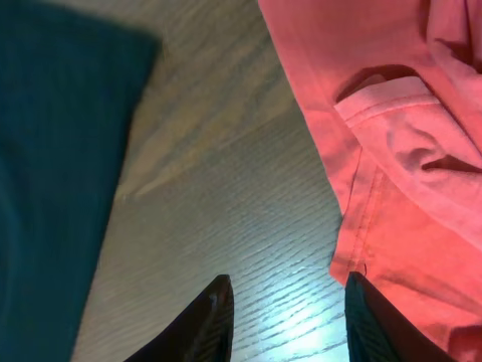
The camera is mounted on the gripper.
Between the red garment at x=418, y=131 and the dark cloth at x=61, y=64, my fingertips are closest to the red garment.
